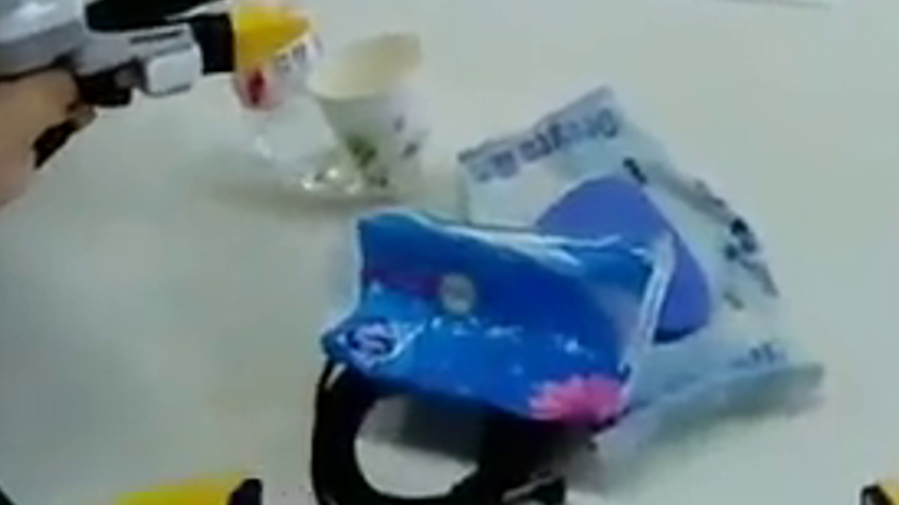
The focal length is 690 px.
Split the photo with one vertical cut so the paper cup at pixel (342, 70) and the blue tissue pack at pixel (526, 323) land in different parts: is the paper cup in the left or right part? left
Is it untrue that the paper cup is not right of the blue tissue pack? no
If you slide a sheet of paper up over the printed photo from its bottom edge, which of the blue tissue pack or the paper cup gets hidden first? the blue tissue pack
